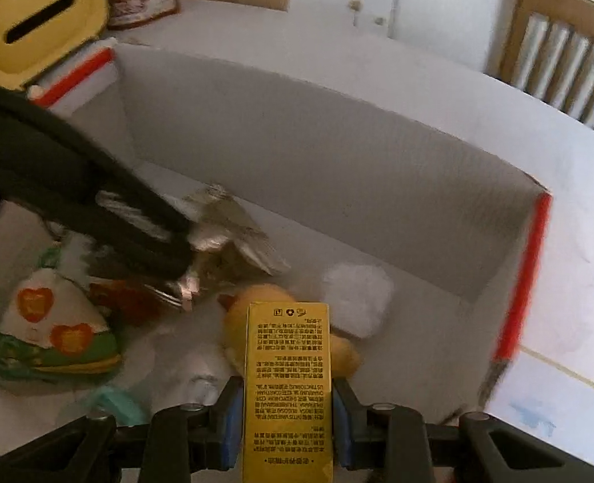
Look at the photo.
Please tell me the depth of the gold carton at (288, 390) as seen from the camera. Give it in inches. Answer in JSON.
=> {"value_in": 4.7}
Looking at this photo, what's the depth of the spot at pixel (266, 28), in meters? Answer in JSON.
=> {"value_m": 0.469}
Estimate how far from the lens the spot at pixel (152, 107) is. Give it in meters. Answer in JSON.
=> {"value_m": 0.274}
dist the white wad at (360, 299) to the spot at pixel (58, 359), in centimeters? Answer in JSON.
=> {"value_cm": 16.8}
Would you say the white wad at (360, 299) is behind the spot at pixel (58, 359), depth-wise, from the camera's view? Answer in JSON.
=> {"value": true}
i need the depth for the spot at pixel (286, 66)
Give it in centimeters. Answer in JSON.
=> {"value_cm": 41.7}
